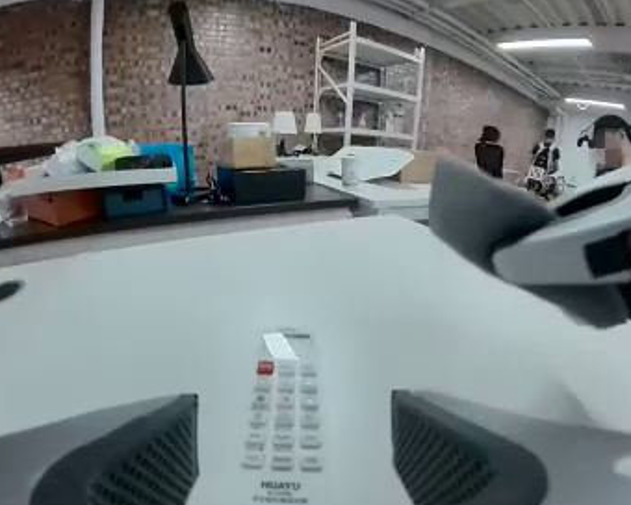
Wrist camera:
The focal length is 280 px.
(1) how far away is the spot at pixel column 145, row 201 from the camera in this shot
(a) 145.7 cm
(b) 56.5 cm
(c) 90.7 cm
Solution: b
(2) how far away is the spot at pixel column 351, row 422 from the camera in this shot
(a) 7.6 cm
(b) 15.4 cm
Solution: b
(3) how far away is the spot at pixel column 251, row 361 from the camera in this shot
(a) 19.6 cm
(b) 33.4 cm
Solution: a
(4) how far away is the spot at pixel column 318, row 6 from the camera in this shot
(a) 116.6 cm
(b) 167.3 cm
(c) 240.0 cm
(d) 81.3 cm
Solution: c
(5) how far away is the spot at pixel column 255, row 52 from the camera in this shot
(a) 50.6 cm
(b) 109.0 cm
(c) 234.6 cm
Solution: c
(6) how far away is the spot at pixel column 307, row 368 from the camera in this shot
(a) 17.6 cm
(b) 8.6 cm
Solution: a
